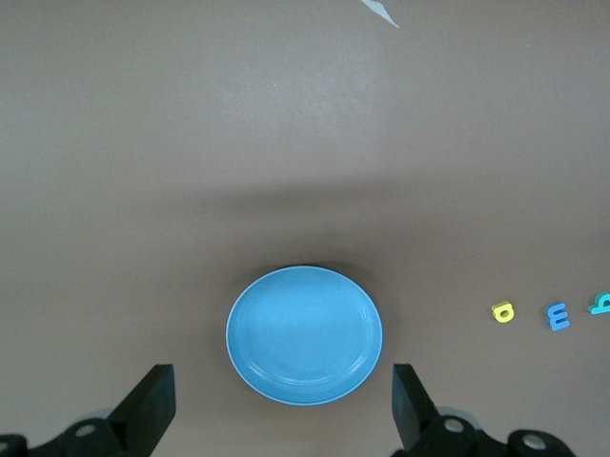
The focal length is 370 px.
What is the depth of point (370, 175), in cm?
44.2
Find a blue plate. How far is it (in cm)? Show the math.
Position in the image: (303, 326)
Edges: (226, 335), (381, 335)
Apparent size = 381 - 226 = 155 px
True size ≈ 19.7 cm
Distance from the camera = focal length × true size / apparent size = 370 × 19.7 / 155 = 47.0 cm
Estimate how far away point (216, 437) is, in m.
0.533
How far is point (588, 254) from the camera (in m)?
0.465
